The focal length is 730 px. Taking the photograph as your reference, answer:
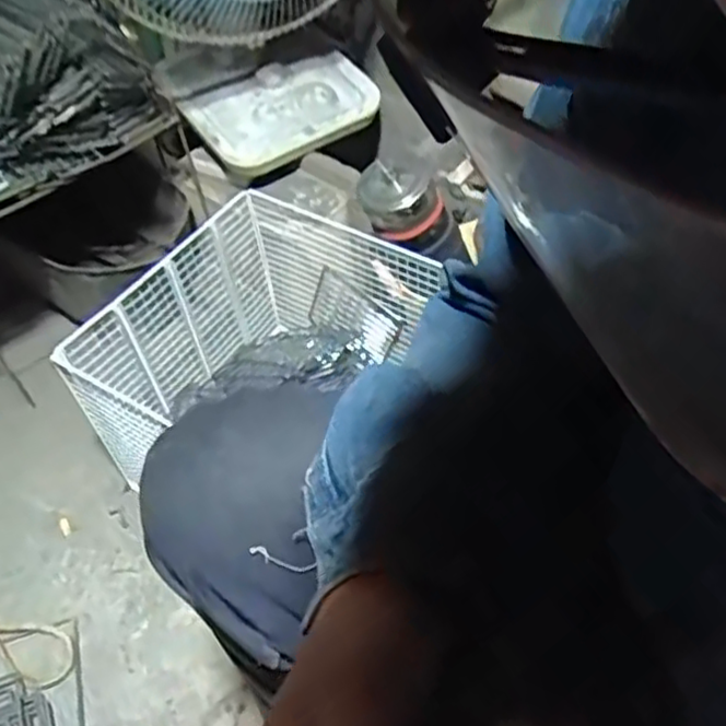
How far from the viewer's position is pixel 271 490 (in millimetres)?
370

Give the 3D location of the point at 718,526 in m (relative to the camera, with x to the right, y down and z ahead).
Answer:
(0.132, 0.061, 0.272)

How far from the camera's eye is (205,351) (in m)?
0.905

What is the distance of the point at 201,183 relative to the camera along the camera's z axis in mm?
1014

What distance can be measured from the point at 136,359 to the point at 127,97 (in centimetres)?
29.2

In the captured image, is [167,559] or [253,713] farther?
[253,713]

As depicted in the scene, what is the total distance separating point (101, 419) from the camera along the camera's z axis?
77.9cm

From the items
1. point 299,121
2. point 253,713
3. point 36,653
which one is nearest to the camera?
point 253,713

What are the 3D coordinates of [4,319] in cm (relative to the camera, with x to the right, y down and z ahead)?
(-52.5, -6.3, 107.6)

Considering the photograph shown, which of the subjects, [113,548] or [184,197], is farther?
[184,197]

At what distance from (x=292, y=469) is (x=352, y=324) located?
1.853 ft

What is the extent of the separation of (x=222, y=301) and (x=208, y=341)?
0.053 metres

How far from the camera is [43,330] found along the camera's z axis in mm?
1057

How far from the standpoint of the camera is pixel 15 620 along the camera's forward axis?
79.6 centimetres

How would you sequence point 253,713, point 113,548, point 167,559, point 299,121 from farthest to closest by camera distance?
point 299,121, point 113,548, point 253,713, point 167,559

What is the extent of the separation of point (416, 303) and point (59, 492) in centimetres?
49.9

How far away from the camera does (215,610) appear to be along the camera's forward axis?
0.389 metres

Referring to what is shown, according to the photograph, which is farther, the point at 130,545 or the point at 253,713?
the point at 130,545

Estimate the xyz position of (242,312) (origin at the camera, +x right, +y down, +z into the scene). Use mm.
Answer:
(-155, -65, 945)

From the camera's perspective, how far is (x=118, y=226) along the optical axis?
1.037m

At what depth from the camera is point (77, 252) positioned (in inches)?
40.42

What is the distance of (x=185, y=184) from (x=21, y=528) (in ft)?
1.611

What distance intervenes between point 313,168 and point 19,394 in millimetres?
493
